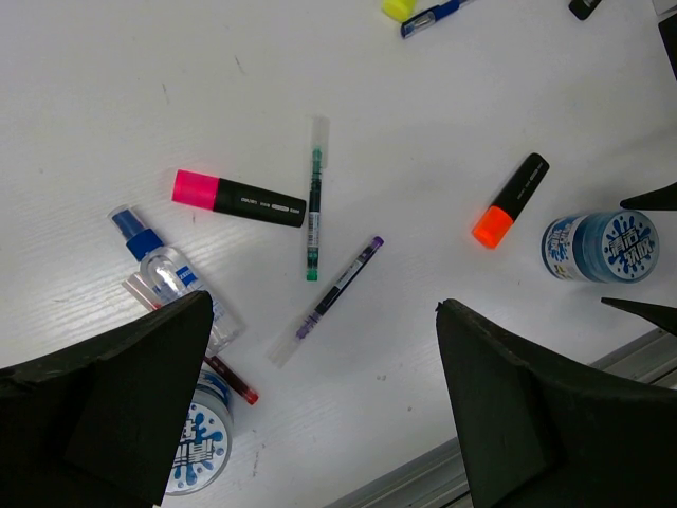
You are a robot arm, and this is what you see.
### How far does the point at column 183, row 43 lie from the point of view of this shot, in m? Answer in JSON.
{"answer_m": 0.335}

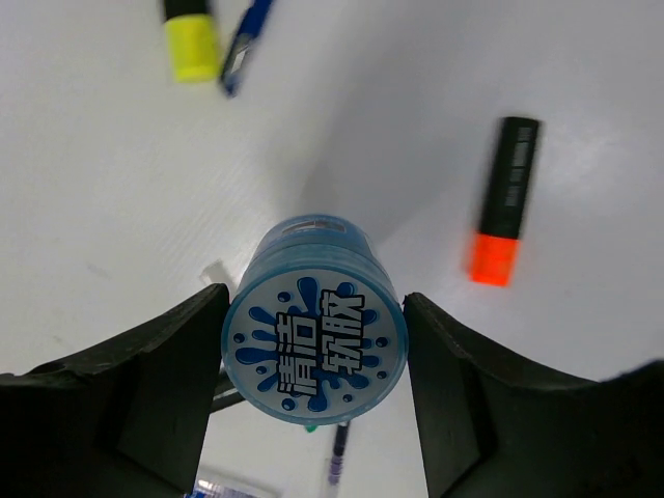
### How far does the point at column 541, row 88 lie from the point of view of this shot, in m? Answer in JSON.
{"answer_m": 0.247}

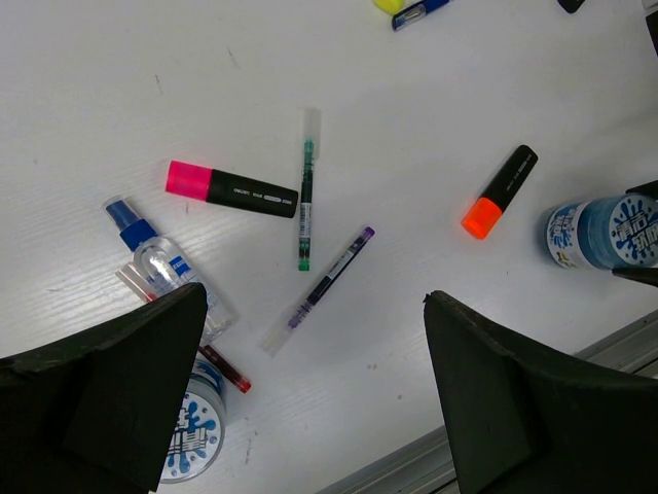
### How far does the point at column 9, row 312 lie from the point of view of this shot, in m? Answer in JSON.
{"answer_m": 0.298}

